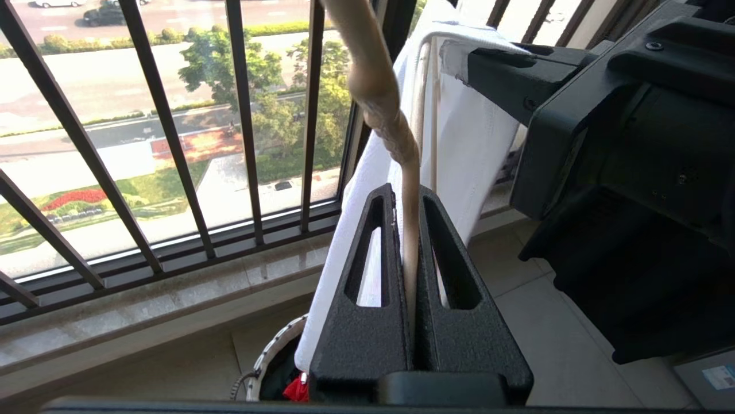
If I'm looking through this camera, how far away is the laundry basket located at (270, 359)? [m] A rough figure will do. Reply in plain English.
Looking through the camera, the laundry basket located at (270, 359) is about 0.75 metres away.
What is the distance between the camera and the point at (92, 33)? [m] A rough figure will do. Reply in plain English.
The point at (92, 33) sits 0.43 metres from the camera.
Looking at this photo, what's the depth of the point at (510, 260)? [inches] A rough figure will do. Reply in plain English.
In camera coordinates, the point at (510, 260) has a depth of 54 inches.
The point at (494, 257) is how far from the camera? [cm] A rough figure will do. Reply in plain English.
Along the camera's viewing axis, the point at (494, 257) is 135 centimetres out.
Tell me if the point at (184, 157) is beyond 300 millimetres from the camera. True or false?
True.
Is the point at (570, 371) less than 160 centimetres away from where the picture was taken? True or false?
True.
